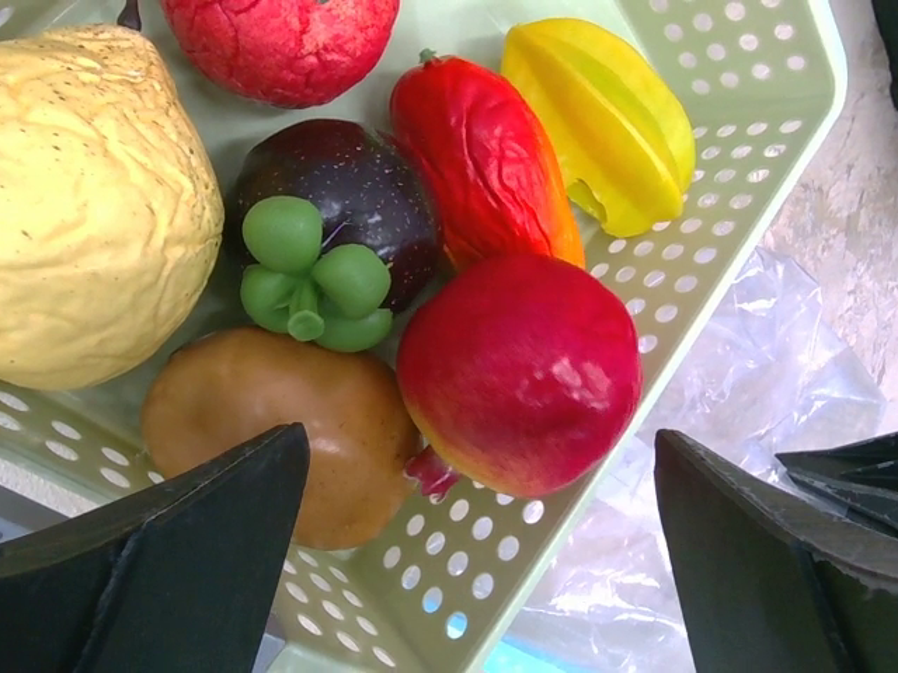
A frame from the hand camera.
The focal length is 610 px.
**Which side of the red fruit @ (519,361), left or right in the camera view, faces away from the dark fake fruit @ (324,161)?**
right

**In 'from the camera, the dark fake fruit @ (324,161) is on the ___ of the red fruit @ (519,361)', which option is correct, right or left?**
left

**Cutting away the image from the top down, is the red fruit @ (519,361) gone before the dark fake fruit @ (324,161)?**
no

